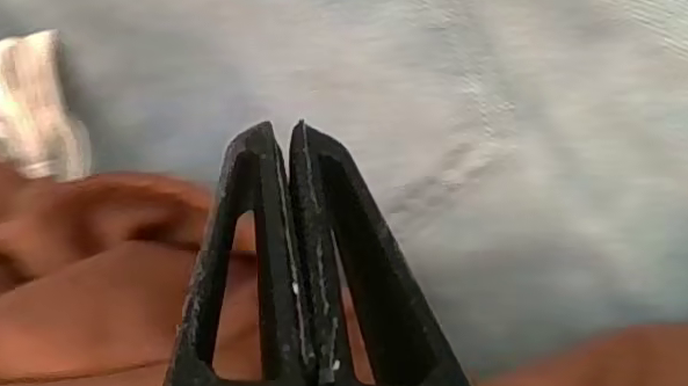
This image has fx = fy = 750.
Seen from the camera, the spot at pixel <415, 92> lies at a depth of 0.21 meters.
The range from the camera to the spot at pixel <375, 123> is 0.21 meters.
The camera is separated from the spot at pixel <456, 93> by 0.20 meters.
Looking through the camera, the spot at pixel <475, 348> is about 0.24 meters away.
